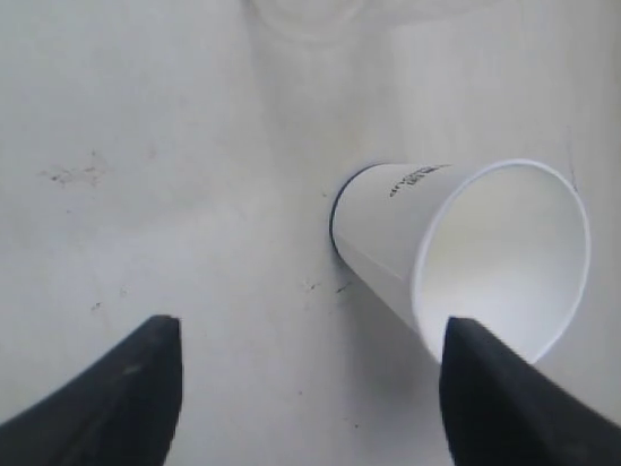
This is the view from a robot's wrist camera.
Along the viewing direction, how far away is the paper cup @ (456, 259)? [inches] I'd estimate 10.0 in.
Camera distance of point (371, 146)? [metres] Close to 0.248 m.
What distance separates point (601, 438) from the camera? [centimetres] The camera is 7.5 cm from point (601, 438).
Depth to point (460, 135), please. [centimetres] It's roughly 26.5 cm from the lens.
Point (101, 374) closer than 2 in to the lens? No.
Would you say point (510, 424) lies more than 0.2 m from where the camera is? No.
